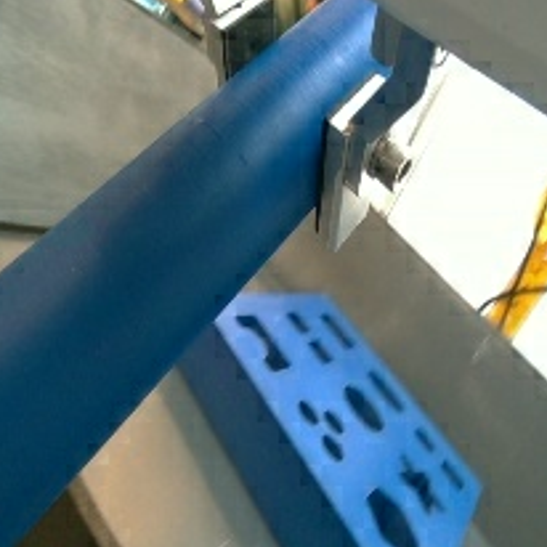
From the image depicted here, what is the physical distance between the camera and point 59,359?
0.284 feet

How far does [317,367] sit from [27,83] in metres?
0.317

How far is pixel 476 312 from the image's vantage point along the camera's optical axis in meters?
0.500

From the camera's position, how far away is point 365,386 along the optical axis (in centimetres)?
41.8

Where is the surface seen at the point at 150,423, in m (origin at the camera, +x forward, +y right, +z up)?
(0.294, -0.087, -0.079)

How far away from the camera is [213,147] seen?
0.343 feet

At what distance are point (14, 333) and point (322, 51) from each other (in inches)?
3.81

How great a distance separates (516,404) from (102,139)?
0.500 metres

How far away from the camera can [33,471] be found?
0.286ft

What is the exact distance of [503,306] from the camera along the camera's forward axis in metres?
0.527

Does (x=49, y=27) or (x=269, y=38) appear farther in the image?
(x=49, y=27)

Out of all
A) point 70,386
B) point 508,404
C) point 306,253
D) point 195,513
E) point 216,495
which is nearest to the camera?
point 70,386

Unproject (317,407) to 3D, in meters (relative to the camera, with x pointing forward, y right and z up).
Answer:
(0.334, 0.035, -0.080)

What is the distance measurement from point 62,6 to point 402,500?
17.52 inches

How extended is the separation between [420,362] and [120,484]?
382 millimetres

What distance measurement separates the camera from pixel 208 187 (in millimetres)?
101

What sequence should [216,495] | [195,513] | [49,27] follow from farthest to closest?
[49,27] > [216,495] > [195,513]

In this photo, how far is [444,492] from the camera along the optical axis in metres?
0.370

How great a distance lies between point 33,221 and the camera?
345mm

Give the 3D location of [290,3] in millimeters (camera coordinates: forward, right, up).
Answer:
(1518, 65, 759)

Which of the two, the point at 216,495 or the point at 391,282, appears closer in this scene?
the point at 216,495

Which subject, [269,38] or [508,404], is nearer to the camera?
[269,38]
